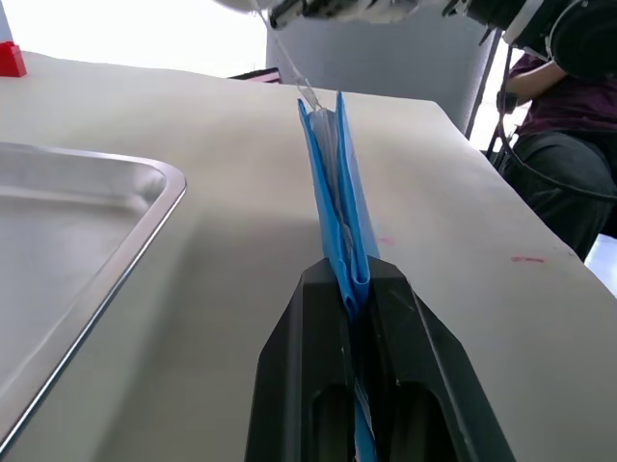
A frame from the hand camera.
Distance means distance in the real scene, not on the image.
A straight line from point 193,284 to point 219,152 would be 7.3 inches long.
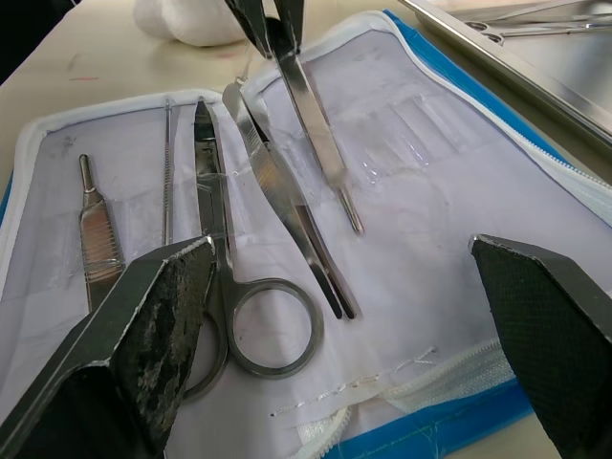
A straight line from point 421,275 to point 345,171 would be 1.8 inches long.
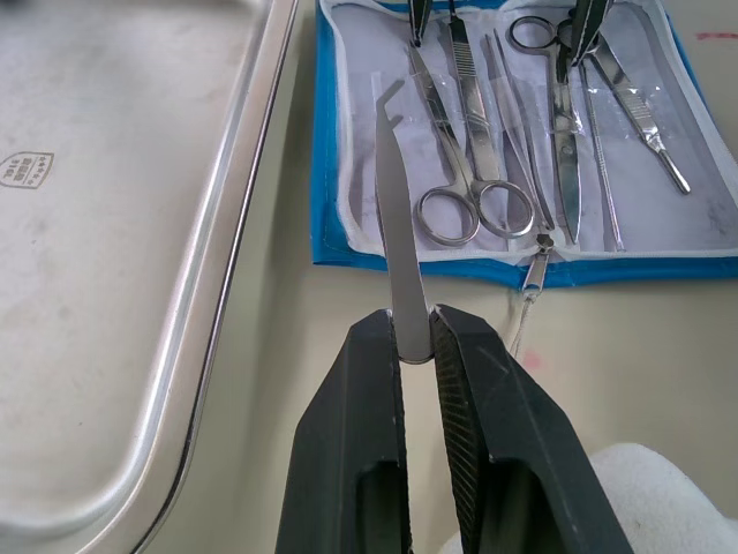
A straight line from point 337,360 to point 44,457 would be 5.4 inches long.
